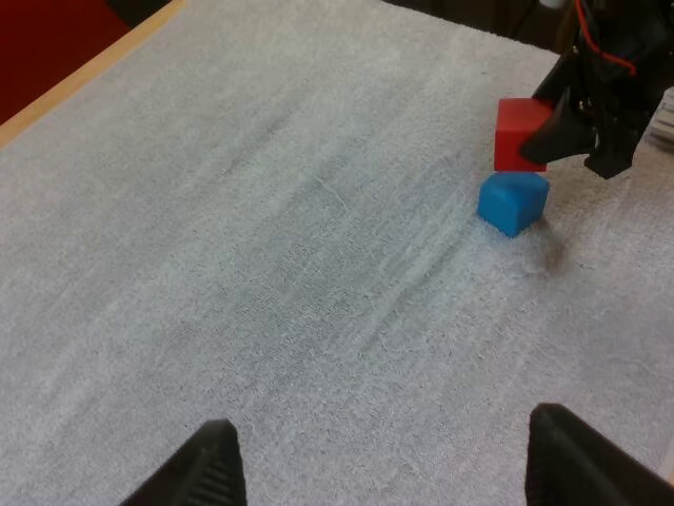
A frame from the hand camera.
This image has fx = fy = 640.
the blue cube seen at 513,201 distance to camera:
50.6 centimetres.
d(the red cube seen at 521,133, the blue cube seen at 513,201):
6.9 centimetres.
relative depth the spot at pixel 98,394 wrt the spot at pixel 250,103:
-18.7 centimetres.
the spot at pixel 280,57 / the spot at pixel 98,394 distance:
41.3 centimetres.
